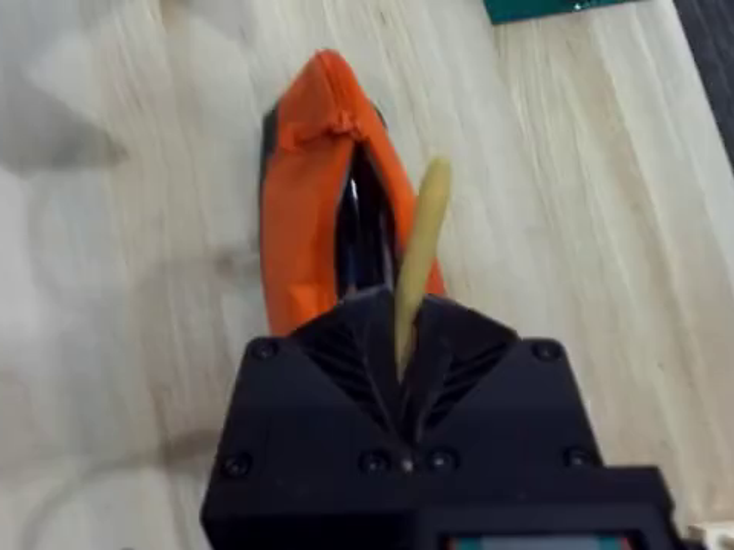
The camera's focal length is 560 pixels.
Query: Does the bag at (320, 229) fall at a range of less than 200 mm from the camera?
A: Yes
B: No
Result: B
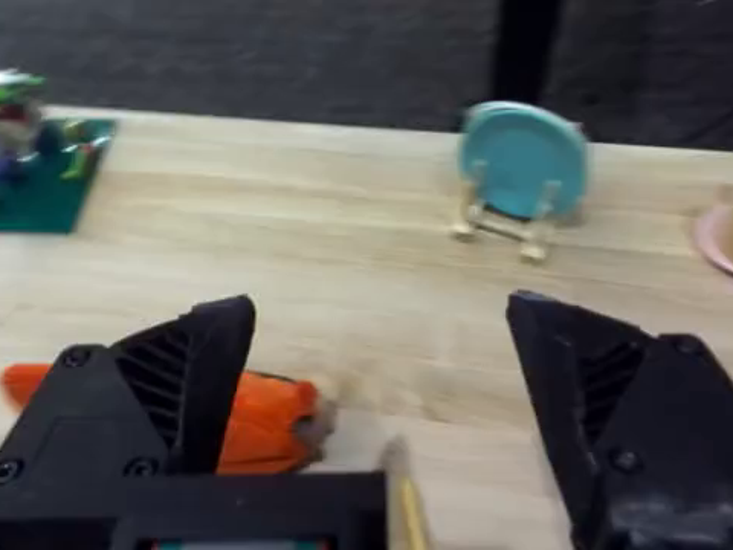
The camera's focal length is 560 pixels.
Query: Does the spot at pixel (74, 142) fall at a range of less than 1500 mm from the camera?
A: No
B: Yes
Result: B
